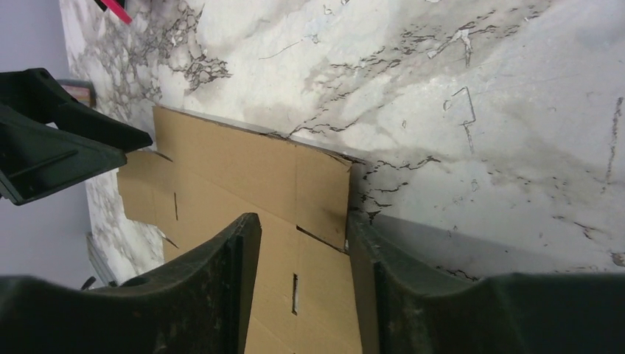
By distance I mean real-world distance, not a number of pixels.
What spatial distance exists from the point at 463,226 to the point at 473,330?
0.090 metres

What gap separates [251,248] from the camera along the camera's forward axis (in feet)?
0.418

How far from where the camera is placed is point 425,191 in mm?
129

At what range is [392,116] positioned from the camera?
134mm

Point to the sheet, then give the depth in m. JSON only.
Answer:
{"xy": [236, 169], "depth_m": 0.220}

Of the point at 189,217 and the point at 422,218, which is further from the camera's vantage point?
the point at 189,217

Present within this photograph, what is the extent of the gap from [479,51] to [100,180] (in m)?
0.611

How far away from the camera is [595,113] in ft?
0.293

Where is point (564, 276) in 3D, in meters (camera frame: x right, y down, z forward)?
(0.026, 0.010, 0.033)

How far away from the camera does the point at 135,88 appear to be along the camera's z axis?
347 mm

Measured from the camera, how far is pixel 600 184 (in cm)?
9.1

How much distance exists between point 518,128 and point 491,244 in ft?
0.136

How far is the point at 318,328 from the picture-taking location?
0.605 ft

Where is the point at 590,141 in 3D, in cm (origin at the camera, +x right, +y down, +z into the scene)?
(7.9, -1.1, 9.1)

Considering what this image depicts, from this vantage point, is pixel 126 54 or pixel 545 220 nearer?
pixel 545 220

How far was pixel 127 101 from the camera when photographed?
372 millimetres

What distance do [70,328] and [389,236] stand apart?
12.3cm

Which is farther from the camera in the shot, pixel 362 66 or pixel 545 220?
pixel 362 66
